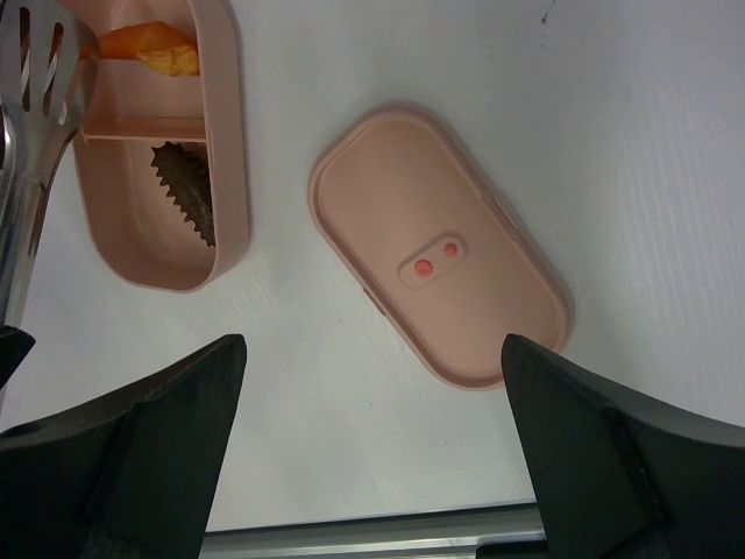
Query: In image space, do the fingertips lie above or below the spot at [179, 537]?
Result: Above.
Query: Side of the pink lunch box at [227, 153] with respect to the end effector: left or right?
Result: Left.
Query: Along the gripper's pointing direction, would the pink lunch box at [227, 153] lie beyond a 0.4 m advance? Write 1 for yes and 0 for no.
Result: 0
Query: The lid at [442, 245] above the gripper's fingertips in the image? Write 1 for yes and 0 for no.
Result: 1.
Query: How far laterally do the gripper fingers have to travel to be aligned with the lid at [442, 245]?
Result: Right: 0.042 m.
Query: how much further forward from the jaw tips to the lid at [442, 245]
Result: 0.116 m.
